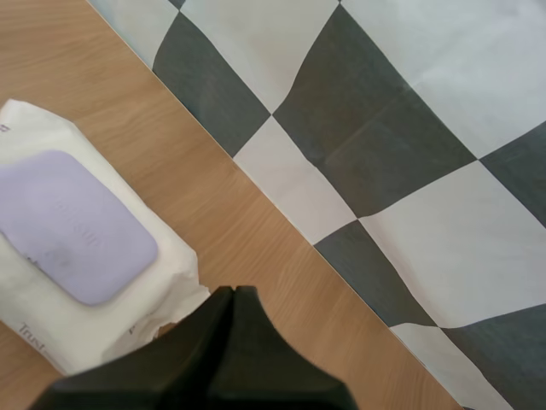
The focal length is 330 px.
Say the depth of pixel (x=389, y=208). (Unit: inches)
~13.2 inches

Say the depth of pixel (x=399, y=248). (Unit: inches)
~14.1 inches

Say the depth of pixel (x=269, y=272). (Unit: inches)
~15.4 inches

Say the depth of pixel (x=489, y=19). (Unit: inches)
~8.3 inches

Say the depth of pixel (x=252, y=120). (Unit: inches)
~15.6 inches

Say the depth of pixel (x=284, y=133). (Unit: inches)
~15.1 inches

